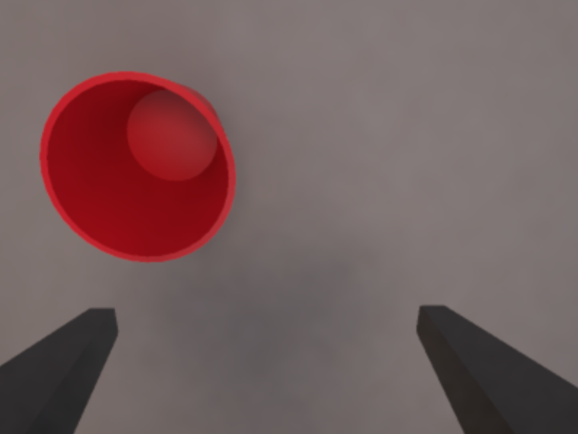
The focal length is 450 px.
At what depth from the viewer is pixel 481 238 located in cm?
29.9

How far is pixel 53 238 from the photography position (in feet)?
0.931

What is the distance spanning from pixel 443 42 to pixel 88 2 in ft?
0.610

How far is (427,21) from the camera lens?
251mm

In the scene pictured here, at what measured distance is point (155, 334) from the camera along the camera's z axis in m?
0.314

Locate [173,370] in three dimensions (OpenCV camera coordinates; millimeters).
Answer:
(-87, 116, 327)

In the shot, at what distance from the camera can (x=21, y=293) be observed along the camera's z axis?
0.297m

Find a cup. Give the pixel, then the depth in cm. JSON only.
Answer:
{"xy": [139, 166], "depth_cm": 26.3}

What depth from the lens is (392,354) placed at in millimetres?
330

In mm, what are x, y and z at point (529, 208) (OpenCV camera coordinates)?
(147, -3, 293)

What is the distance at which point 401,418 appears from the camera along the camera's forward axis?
354 mm

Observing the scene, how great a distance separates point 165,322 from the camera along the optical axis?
1.021ft
